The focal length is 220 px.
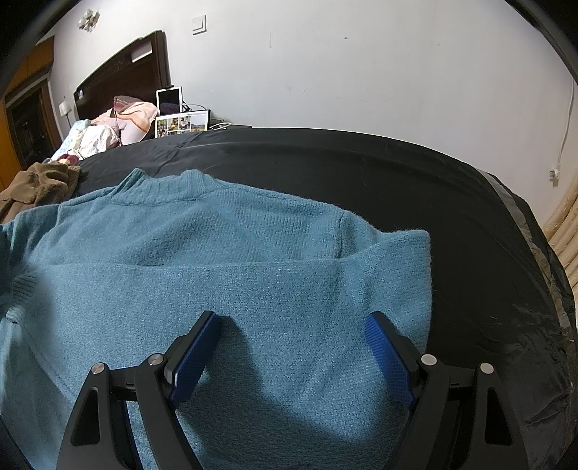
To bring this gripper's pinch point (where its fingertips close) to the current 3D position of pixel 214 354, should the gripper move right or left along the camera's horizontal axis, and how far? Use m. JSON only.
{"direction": "left", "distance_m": 0.042}

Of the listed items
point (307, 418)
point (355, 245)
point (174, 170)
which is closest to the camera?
point (307, 418)

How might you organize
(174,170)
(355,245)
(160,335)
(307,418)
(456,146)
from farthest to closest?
(456,146), (174,170), (355,245), (160,335), (307,418)

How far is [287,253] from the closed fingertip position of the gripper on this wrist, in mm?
37

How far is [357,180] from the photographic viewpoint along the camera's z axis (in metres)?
0.221

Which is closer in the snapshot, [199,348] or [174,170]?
[199,348]

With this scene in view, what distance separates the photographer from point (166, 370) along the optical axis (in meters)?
0.063

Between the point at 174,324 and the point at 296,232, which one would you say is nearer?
the point at 174,324

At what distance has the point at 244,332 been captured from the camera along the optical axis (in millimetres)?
109

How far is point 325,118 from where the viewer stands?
70.5 cm

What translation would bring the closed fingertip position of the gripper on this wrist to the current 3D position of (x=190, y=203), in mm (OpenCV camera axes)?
(-89, -77, 42)

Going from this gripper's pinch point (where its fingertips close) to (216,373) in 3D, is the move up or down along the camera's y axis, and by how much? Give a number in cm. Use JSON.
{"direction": "down", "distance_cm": 2.5}

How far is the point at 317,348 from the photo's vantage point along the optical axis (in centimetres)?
10.4

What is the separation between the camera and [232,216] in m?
0.161

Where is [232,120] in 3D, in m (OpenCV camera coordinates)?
(-0.273, -0.582, 0.832)

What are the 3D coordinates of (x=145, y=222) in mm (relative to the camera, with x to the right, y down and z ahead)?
(-130, -25, 161)

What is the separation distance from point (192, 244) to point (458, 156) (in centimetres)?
87.1

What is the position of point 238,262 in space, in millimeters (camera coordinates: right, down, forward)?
(-34, 7, 136)

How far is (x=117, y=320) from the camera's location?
0.343ft

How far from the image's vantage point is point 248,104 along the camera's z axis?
2.479 ft

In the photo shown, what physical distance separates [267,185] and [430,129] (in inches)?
28.02

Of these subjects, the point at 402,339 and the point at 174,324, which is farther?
the point at 174,324

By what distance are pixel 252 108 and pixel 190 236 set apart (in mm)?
851

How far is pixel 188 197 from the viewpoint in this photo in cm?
17.5

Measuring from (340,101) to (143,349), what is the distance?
835 mm

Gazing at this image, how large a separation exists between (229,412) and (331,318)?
7.3 centimetres

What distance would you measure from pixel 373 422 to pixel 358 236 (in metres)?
0.116
